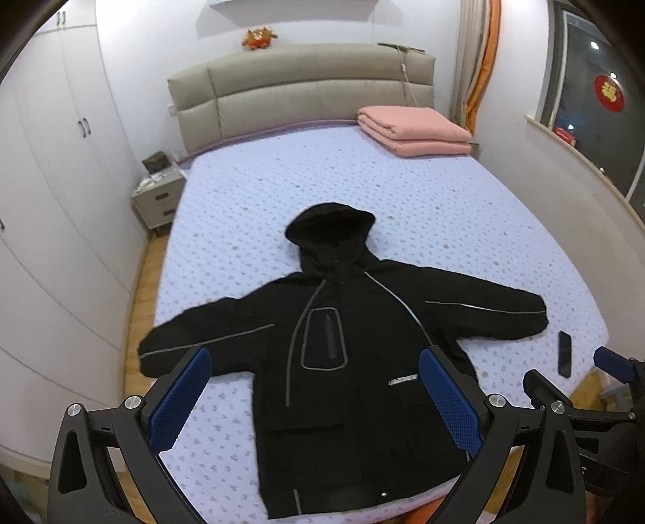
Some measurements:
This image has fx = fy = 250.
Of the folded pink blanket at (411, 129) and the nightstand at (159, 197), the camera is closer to the folded pink blanket.
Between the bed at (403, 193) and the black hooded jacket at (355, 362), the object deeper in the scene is the bed.
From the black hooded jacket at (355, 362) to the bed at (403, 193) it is 76.0 cm.
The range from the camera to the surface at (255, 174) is 114.7 cm.
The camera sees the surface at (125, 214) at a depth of 136.3 cm.
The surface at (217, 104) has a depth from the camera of 125.2 cm.
